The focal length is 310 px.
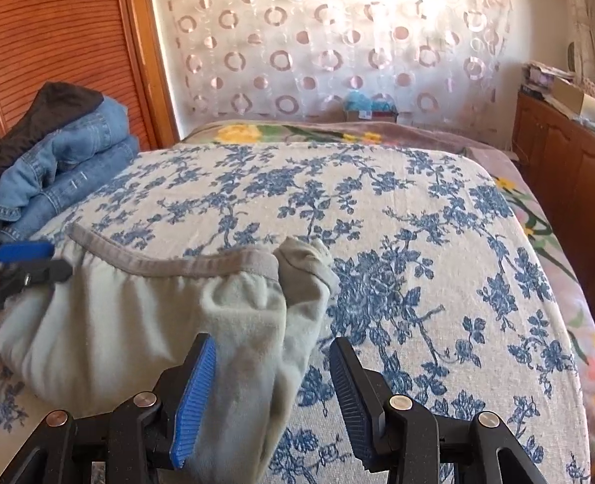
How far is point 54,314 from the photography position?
0.471 feet

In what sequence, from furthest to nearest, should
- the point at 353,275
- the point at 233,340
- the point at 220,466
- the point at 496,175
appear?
the point at 496,175, the point at 353,275, the point at 233,340, the point at 220,466

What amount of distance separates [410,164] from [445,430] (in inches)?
12.18

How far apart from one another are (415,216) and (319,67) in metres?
1.844

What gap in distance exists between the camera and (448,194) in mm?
273

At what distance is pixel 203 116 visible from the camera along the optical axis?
2100 mm

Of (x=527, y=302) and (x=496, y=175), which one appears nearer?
(x=527, y=302)

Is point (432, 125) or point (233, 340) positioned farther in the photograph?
point (432, 125)

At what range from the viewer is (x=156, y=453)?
0.055 meters

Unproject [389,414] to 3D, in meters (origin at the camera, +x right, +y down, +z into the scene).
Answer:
(0.026, 0.046, 0.071)

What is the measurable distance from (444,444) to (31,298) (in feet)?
0.773

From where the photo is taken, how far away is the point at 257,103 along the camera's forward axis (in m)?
1.966

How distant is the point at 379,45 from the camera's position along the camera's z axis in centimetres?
157.0

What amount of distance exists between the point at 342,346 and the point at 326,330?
6.2 centimetres

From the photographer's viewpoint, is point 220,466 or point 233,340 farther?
point 233,340

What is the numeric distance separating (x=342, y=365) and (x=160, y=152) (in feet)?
1.446

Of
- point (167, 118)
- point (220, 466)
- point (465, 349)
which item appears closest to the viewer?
point (220, 466)

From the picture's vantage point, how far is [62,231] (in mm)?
278

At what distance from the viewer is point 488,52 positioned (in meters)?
1.342

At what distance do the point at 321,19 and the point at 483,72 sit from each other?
1043mm

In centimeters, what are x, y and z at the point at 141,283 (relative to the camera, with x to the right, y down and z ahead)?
(-8.9, 2.3, 15.8)

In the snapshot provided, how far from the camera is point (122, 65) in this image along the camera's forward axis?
3.165 ft

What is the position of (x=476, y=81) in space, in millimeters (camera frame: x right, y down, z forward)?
(1123, -1001, 1486)
